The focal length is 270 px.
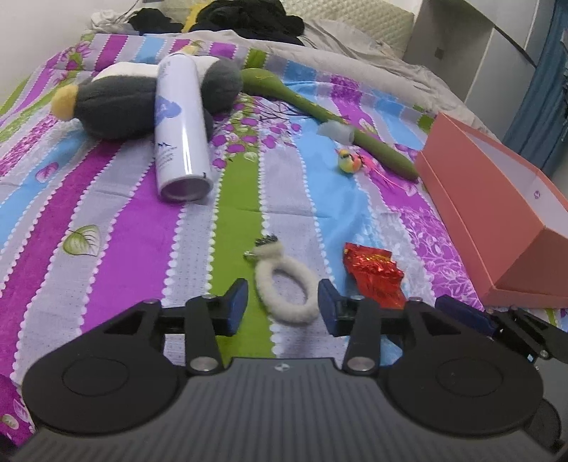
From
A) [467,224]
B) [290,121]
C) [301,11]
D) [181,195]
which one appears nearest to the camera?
[181,195]

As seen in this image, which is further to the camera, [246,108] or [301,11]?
[301,11]

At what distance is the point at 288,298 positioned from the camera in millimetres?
211

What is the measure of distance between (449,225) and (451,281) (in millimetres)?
111

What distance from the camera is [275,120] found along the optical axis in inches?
17.80

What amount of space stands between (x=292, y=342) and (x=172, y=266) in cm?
11.3

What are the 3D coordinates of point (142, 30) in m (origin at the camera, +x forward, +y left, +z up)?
(1.154, 0.877, 1.210)

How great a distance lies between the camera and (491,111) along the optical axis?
61.13 inches

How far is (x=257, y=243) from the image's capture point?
0.752 feet

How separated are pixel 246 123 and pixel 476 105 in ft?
6.863

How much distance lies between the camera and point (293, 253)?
24.6 cm

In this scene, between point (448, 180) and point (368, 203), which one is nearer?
point (368, 203)

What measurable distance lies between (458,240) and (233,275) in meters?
0.283

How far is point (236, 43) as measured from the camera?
0.574 m

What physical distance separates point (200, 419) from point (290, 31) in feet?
3.850

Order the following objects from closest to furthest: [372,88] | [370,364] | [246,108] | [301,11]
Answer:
1. [370,364]
2. [246,108]
3. [372,88]
4. [301,11]

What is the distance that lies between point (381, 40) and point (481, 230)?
1.979 meters

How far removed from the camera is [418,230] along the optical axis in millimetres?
293

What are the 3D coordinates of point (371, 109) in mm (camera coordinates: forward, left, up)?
(594, -221, 282)

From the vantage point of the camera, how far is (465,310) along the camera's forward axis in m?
0.160

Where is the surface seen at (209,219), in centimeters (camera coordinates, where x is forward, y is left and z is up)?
(25.2, 7.1, 0.4)

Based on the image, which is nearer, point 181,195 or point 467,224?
point 181,195

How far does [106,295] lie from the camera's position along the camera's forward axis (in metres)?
0.168
